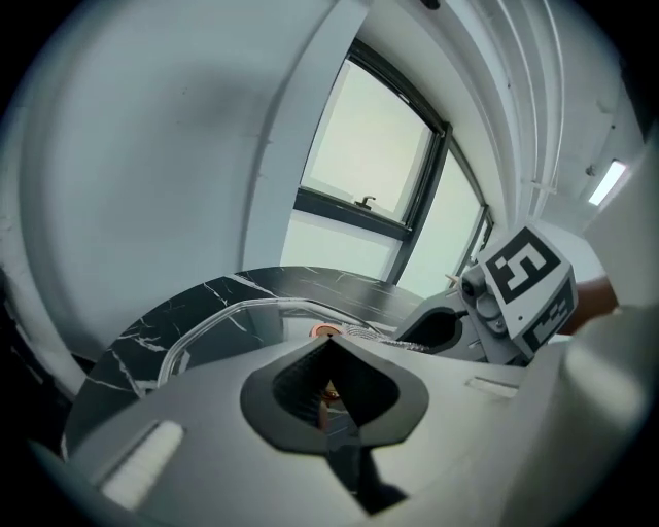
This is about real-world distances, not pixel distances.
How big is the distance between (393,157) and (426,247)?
0.83m

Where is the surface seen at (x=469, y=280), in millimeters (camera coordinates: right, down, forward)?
(131, 19, 116)

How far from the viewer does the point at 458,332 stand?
115 millimetres

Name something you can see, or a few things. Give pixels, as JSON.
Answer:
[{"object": "glass pot lid", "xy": [238, 313]}]

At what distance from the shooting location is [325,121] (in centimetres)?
56.2

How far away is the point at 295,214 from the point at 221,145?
0.46m

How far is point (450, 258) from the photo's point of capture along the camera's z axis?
5.377ft

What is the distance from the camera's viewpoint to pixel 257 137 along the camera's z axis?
10.29 inches

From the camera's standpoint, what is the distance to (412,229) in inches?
39.10

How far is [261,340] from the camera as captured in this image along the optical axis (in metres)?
0.18

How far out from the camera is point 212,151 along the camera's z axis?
234 mm

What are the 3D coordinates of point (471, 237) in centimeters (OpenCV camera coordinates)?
(204.1, -32.7, 176.3)

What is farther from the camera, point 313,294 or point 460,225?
point 460,225

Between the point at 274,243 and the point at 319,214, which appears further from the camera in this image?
the point at 319,214

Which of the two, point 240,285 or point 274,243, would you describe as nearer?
point 240,285

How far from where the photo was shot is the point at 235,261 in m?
0.35

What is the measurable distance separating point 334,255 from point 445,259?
1494mm

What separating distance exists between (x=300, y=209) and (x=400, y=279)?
1015 mm
